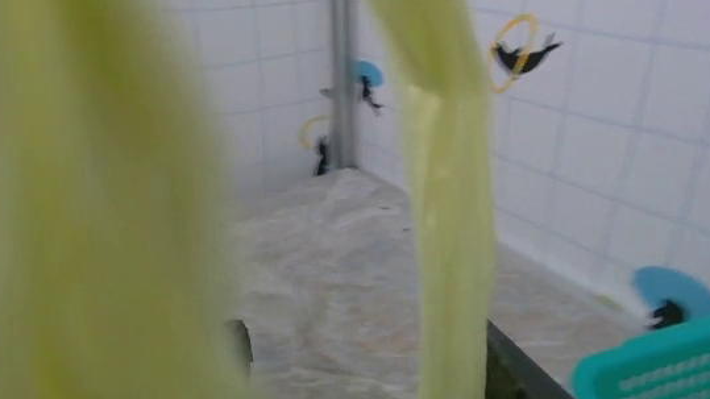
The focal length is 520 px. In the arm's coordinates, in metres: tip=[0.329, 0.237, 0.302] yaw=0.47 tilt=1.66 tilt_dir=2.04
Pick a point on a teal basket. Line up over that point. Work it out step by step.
Teal basket: at (677, 383)
Where the gripper would land: below the image
Gap right in the image ≈ 0.220 m
Gap up in the image ≈ 0.201 m
Image right, in the arm's axes = (cos(yaw), sin(yaw)) = (cos(0.47), sin(0.47)) = (0.892, 0.453)
Image up, in the arm's axes = (-sin(yaw), cos(yaw)) = (-0.453, 0.892)
Move = gap right * image right + gap up * image up = 0.220 * (0.892, 0.453) + 0.201 * (-0.453, 0.892) = (0.105, 0.279) m
Target = tip + move = (0.329, 0.237) + (0.105, 0.279) = (0.434, 0.516) m
Length of the move = sqrt(0.105^2 + 0.279^2) = 0.298 m
Lined up before moving (within 0.02 m)? 0.298 >= 0.02, so no
